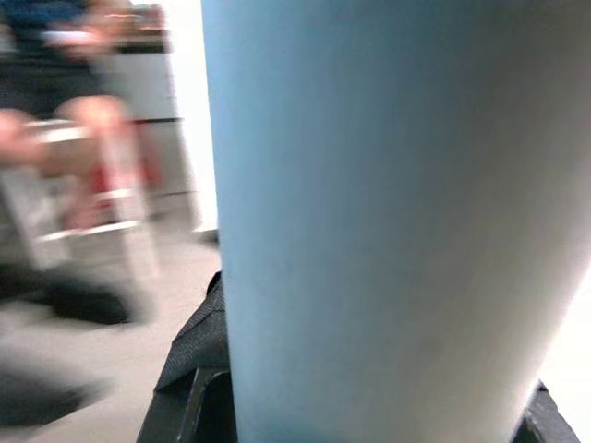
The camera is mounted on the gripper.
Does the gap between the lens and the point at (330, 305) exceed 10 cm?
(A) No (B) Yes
(A)
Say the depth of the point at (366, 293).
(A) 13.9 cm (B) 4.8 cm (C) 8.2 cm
(B)
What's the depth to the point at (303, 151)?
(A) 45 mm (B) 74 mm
(A)
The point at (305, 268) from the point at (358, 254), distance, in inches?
0.3 in
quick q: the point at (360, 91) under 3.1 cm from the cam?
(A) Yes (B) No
(B)
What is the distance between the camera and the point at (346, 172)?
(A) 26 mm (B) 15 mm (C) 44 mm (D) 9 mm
(C)
